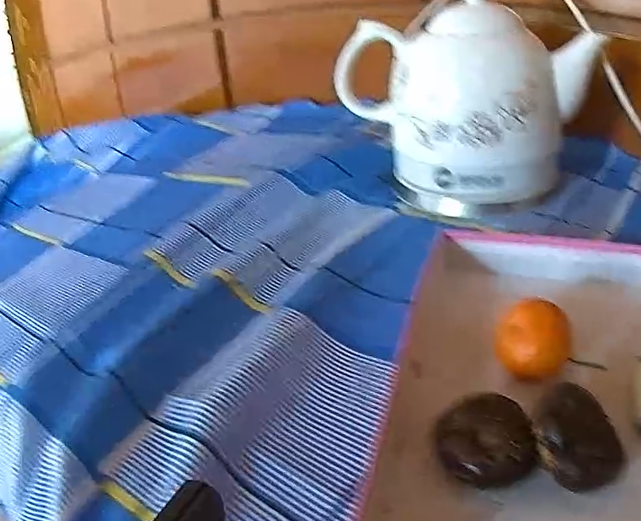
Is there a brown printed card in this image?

no

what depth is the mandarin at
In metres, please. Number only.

0.232

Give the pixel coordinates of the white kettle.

(471, 99)

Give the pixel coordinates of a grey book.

not in view

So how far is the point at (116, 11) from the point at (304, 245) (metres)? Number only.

0.866

